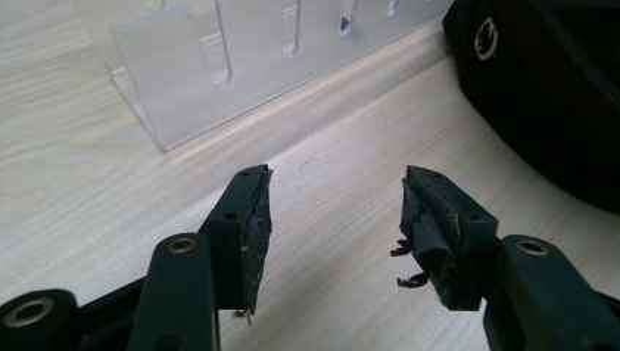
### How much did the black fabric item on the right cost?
The photo can't tell.

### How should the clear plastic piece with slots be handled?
Hold it gently by its edges so that it doesn't get scratched or cracked.

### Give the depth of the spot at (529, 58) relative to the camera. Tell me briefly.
It's 165 mm away.

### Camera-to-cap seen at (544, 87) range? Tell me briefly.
Estimated at 165 mm.

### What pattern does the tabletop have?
It has a pale wood-grain pattern with fine streaks.

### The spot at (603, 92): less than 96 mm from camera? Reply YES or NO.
NO.

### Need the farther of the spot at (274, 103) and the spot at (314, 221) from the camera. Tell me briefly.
That would be the spot at (274, 103).

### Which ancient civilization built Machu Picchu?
The Inca

